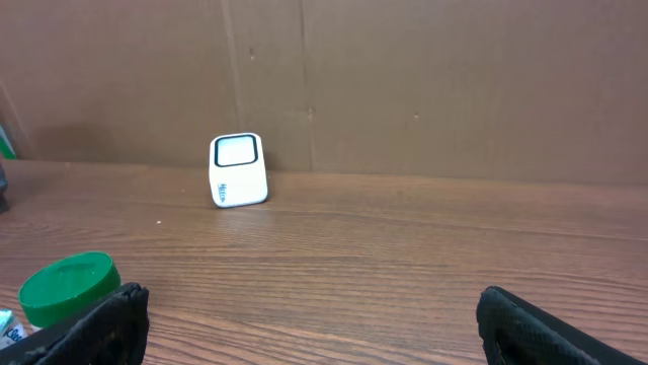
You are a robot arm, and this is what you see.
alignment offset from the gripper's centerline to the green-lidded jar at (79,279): Left: 0.20 meters, down: 0.11 meters.
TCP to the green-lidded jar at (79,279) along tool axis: 0.14 meters.
